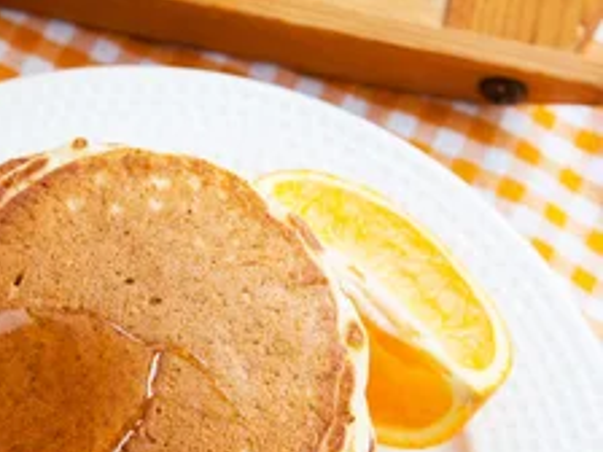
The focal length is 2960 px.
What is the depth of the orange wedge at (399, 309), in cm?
62.9
